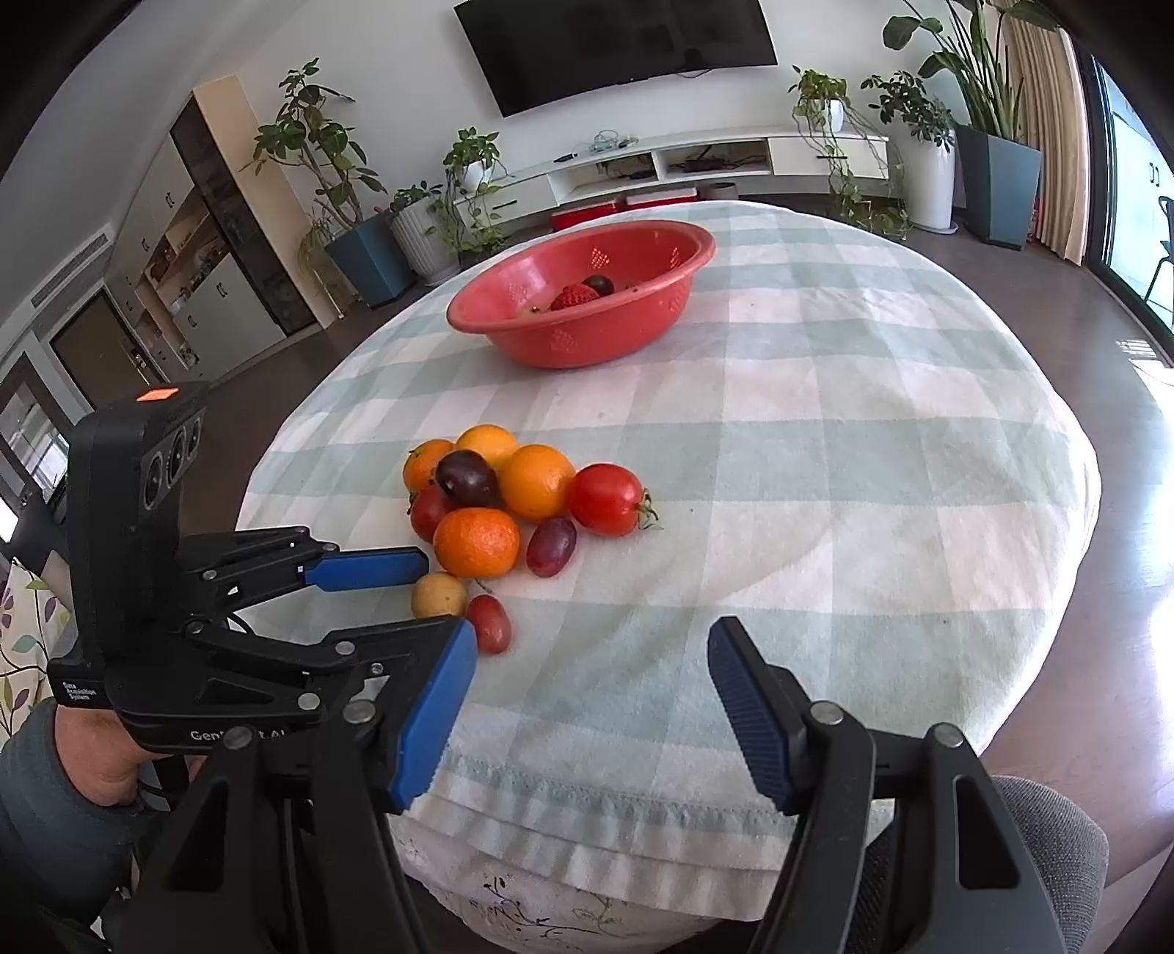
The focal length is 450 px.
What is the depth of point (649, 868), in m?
0.105
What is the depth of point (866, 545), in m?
0.158
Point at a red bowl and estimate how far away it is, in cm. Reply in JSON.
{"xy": [650, 260], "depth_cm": 32.9}
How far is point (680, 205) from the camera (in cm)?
50.6
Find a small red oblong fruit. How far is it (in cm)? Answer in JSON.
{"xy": [486, 614], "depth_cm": 17.9}
